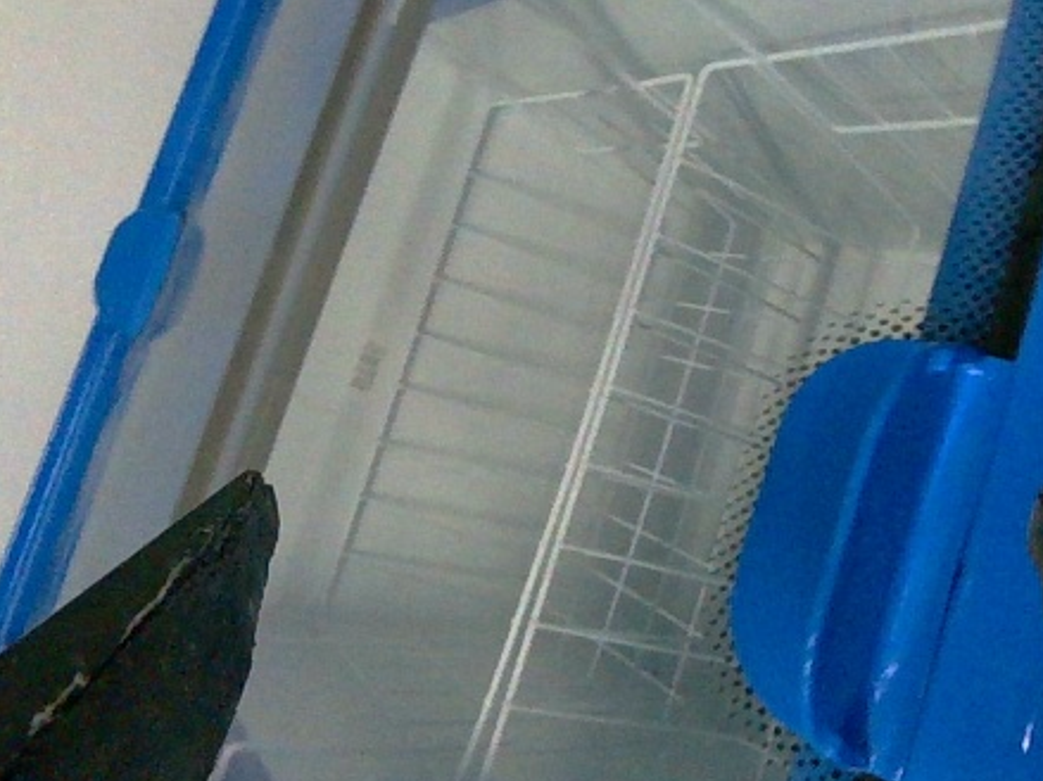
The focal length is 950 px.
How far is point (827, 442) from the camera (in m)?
0.172
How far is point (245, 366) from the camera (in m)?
0.353
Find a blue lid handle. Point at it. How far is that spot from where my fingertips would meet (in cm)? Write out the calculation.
Where the fingertips would meet: at (650, 514), depth ≈ 10.2 cm
Blue lid handle: at (865, 563), depth ≈ 16.2 cm
Forward = object depth - fingertip depth = 16.2 - 10.2 = 6.0 cm
Right of the fingertips ≈ 4.2 cm
Down from the fingertips ≈ 2.1 cm
Straight-line distance = sqrt(forward^2 + right^2 + down^2) = sqrt(6.0^2 + 4.2^2 + 2.1^2) = 7.6 cm
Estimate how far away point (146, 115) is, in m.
0.607
